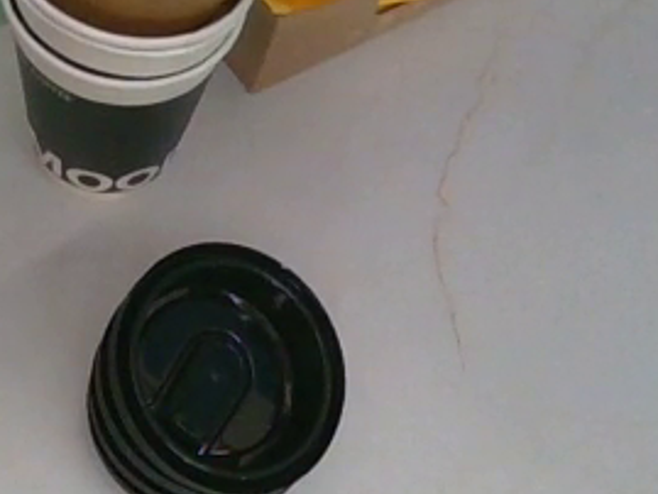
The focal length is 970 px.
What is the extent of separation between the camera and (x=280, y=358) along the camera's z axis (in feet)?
1.20

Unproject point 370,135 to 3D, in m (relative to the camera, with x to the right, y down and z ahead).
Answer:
(0.019, -0.053, 0.470)

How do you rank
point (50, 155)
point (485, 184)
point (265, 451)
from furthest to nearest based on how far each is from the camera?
point (485, 184), point (50, 155), point (265, 451)

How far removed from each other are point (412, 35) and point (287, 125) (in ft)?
0.30

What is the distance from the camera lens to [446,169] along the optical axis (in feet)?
1.55

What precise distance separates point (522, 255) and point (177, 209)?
6.38 inches

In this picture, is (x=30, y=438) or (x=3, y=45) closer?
(x=30, y=438)

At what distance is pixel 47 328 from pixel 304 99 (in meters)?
0.17

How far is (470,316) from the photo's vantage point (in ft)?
1.45

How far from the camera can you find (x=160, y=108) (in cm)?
34.5

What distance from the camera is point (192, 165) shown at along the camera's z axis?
1.429ft

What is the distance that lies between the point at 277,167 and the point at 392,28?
0.11 m

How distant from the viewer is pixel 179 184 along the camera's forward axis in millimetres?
429

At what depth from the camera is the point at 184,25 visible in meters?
0.31

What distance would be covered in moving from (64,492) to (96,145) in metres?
0.13

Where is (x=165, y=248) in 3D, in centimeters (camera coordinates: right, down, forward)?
(-7.1, 0.1, 41.4)

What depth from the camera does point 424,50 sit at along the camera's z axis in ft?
1.65

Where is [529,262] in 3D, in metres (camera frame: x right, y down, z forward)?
(0.091, 0.007, 0.463)

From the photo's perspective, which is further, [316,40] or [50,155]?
[316,40]

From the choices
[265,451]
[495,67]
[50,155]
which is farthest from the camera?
[495,67]

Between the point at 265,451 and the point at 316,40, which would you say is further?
the point at 316,40

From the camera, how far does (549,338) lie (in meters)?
0.45

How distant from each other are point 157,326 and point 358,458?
0.11m
